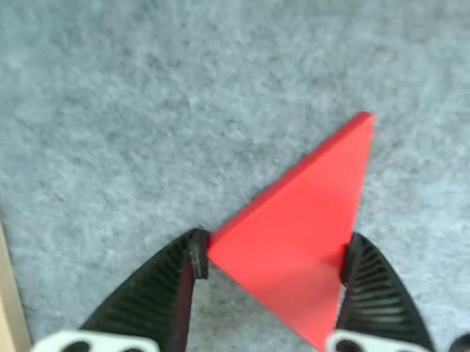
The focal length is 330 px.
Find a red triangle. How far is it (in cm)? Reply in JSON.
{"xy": [281, 246], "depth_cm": 11.3}
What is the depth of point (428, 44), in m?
0.093
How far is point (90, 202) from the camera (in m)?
0.115
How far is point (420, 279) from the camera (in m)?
0.125
